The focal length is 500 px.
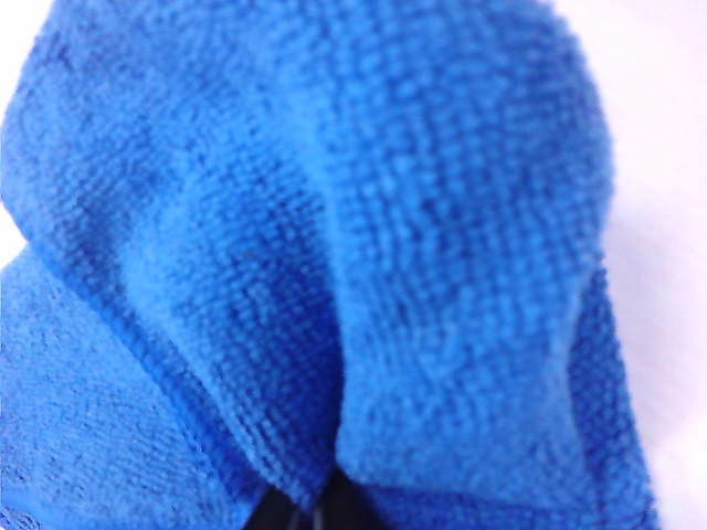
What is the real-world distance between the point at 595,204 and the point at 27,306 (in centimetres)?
11.9

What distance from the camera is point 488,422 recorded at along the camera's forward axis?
0.222 feet

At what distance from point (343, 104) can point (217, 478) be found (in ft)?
0.236

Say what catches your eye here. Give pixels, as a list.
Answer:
- rag (333, 244)

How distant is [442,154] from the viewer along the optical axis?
60mm

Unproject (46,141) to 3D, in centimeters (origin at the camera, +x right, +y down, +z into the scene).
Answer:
(-5.7, -2.2, 9.2)

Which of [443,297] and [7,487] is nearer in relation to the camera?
[443,297]

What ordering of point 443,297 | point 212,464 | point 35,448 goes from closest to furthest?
point 443,297, point 212,464, point 35,448

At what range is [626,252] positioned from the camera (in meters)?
0.082

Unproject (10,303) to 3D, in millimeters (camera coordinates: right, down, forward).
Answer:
(-82, 9, 118)

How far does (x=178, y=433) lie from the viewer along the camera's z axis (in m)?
0.097

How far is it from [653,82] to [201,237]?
7.6cm

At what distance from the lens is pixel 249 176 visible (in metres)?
0.079

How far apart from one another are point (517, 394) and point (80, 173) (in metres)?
0.083

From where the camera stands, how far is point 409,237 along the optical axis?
0.210 feet

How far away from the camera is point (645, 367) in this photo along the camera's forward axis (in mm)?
82

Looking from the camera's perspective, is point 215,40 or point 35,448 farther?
point 35,448

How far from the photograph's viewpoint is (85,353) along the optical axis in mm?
108
